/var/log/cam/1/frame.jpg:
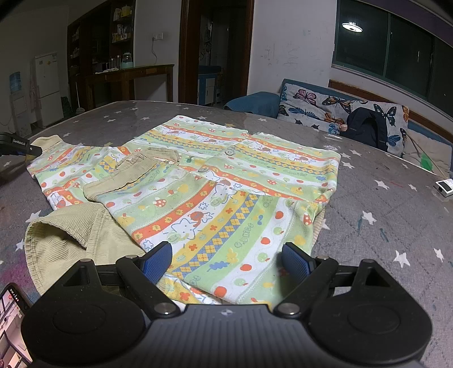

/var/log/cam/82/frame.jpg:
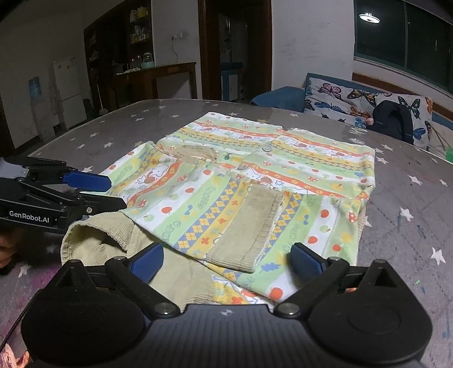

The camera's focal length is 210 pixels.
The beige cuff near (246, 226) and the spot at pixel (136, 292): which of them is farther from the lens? the beige cuff near (246, 226)
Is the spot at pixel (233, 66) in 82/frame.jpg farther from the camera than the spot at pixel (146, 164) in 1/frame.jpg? yep
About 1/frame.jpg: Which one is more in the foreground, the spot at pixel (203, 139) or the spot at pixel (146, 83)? the spot at pixel (203, 139)
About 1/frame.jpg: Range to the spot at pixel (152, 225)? 16.8 cm
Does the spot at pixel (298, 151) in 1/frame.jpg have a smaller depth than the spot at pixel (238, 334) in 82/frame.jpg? nope
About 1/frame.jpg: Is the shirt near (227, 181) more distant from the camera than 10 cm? yep
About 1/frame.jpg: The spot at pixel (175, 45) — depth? 190.3 cm
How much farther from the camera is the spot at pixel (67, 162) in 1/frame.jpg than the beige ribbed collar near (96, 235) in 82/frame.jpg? 12.9 cm
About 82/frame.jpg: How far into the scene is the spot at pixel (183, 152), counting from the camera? 29.6 cm
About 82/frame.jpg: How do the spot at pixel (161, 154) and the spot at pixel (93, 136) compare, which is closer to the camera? the spot at pixel (161, 154)
